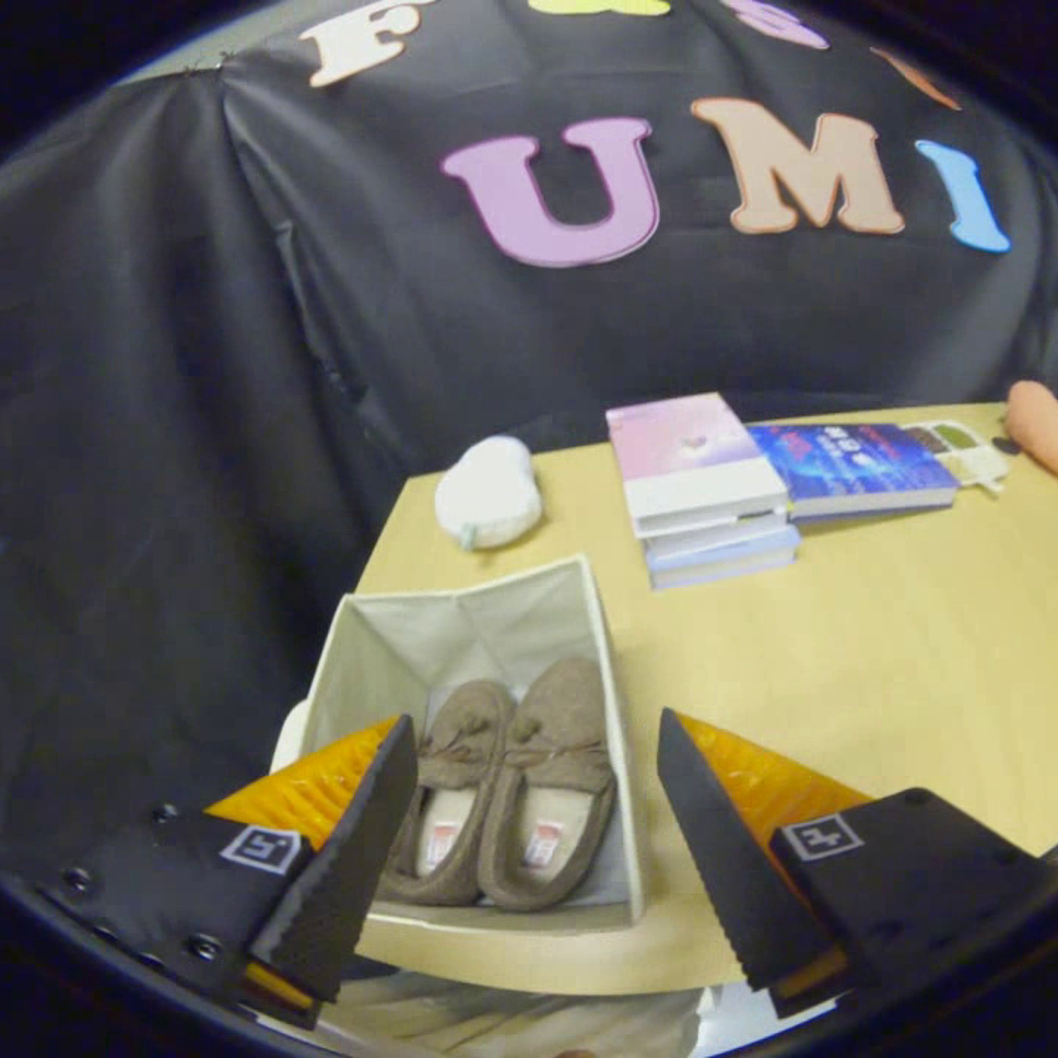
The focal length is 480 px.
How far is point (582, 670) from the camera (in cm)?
34.3
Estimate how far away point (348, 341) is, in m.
0.76
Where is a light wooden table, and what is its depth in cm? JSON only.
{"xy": [911, 647], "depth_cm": 34.7}
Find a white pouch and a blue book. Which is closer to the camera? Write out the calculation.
White pouch: at (488, 492), depth ≈ 58.2 cm
Blue book: at (853, 468), depth ≈ 47.7 cm
Compare the depths: 47.7 < 58.2
Closer: blue book
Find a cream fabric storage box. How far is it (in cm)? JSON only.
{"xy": [470, 625], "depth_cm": 35.7}
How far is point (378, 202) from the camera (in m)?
0.57
